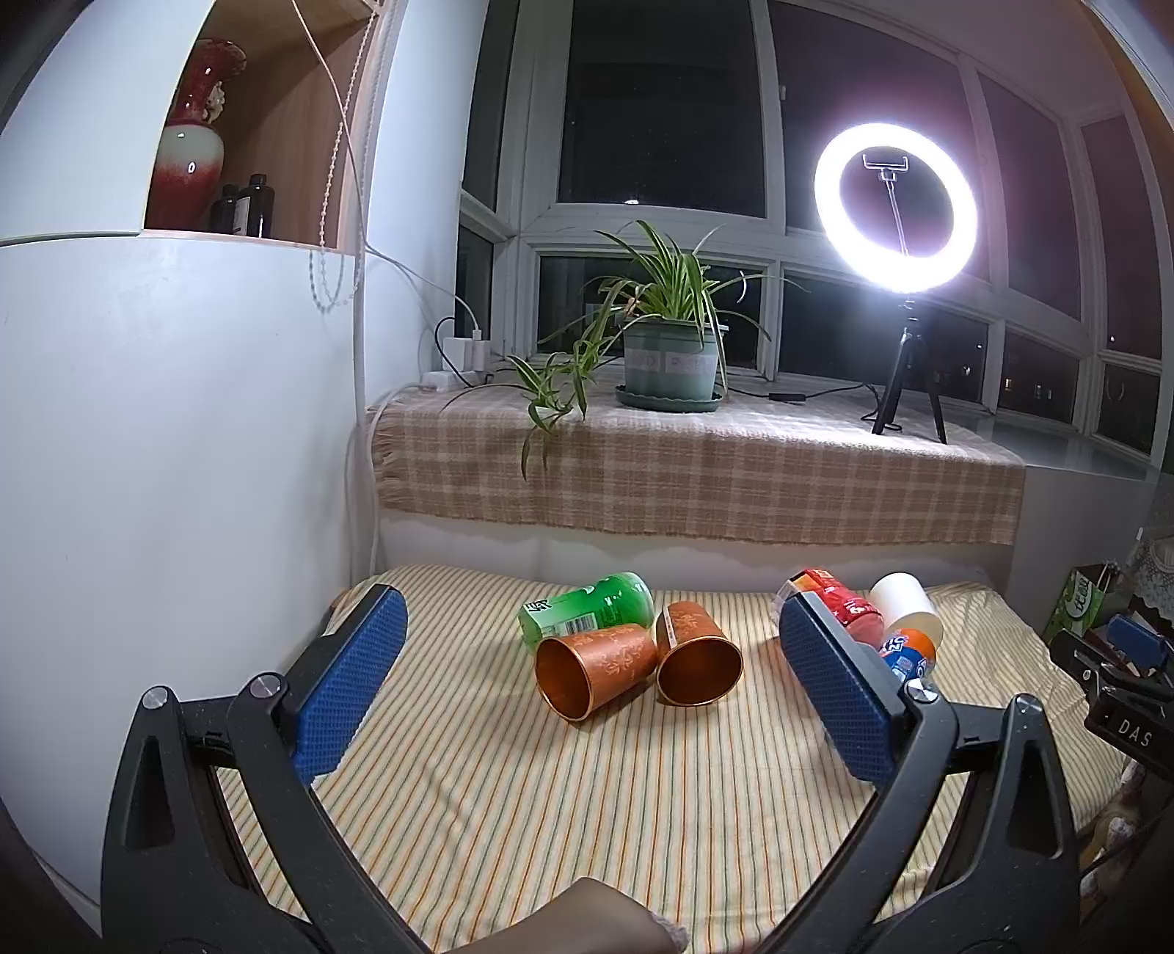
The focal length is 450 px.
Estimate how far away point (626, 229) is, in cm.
109.6
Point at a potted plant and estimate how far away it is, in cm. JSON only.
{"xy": [668, 360], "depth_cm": 56.3}
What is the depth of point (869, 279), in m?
0.51
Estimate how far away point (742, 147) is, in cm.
100.0
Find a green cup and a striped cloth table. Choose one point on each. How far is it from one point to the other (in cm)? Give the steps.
Green cup: pixel (588, 617), depth ≈ 38.6 cm
Striped cloth table: pixel (588, 808), depth ≈ 24.1 cm
Gap in the image plane ≈ 9.6 cm
Depth gap = 38.6 − 24.1 = 14.5 cm
Total distance = √(gap in the image plane² + depth gap²) = √(9.6² + 14.5²) = 17.4 cm
